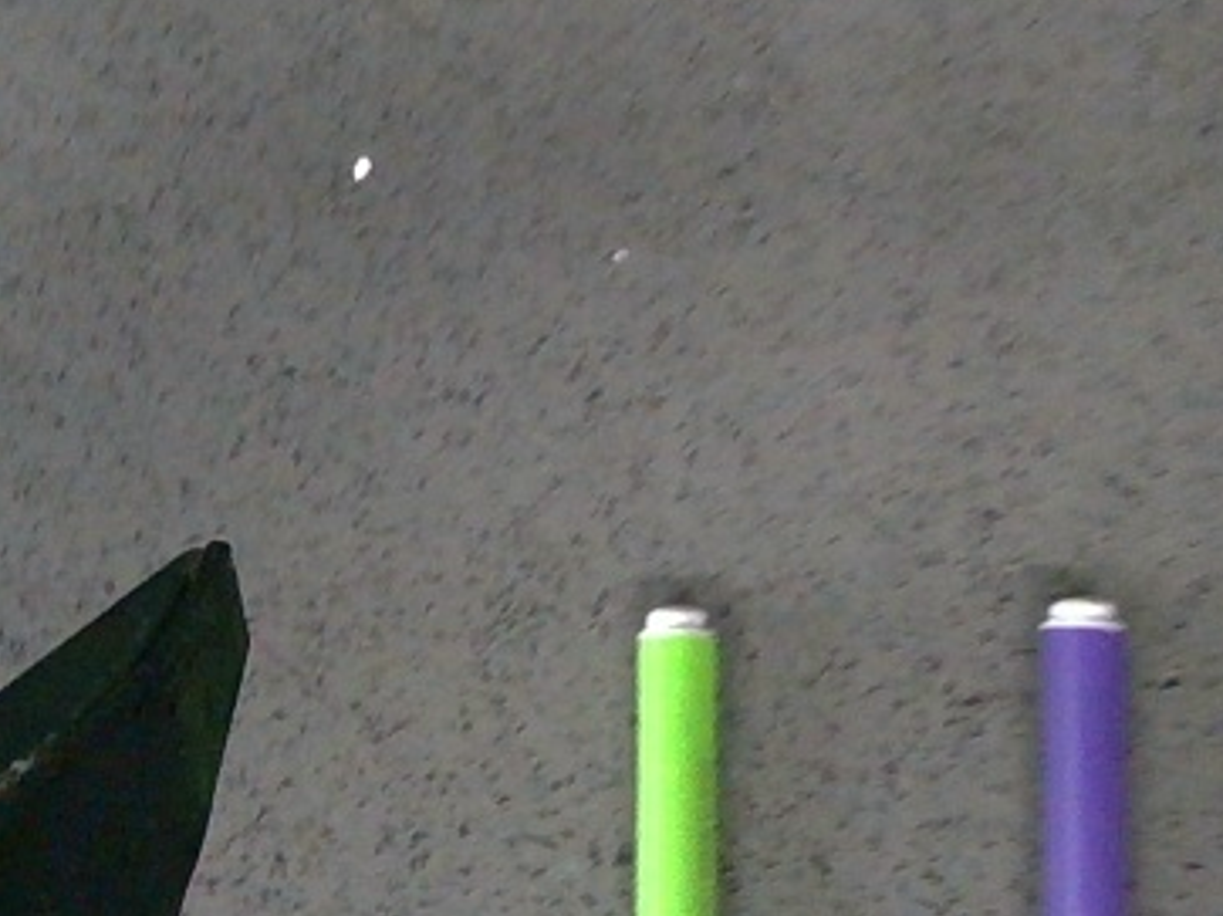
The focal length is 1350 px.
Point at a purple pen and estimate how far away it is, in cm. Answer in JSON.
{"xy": [1086, 846], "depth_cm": 24.6}
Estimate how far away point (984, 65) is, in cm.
31.2
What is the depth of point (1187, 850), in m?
0.253
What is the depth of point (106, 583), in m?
0.300
